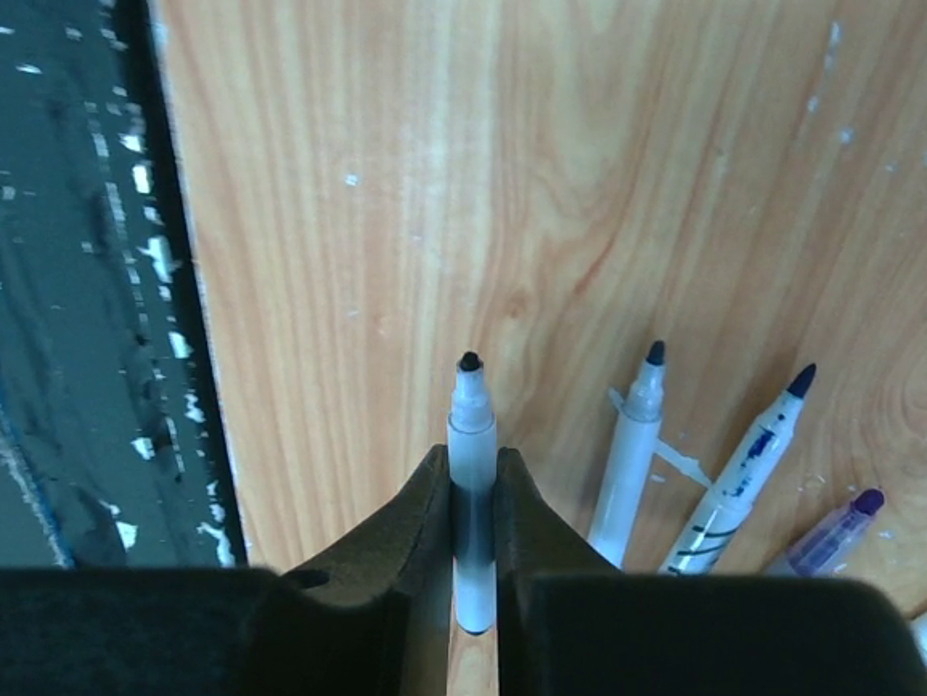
Question: Which direction and how far sideways to align the fingertips with the metal rail seen at (76,322)? I need it in centimeters.
Answer: left by 10.3 cm

Question: Forward distance along the approach axis, fingertips to the metal rail seen at (76,322)? I need it in centimeters.
Answer: 3.2 cm

Question: how much distance between gripper fingers and the uncapped white pen barrel seen at (471,421)
I need it in centimeters.
Answer: 3.0 cm

